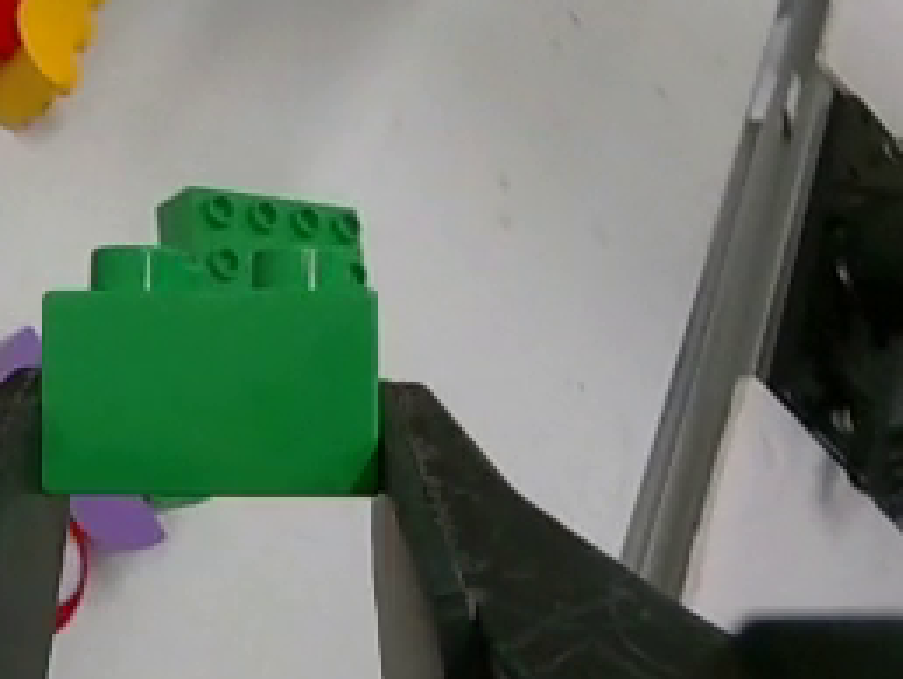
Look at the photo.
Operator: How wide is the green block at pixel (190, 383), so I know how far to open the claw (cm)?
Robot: That'd be about 1.9cm.
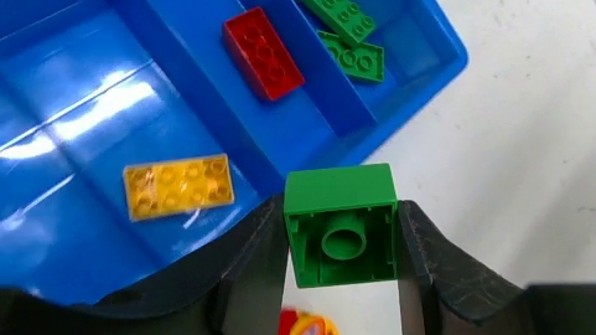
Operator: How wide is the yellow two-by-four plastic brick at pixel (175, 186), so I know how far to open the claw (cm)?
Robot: That'd be about 3.1cm.
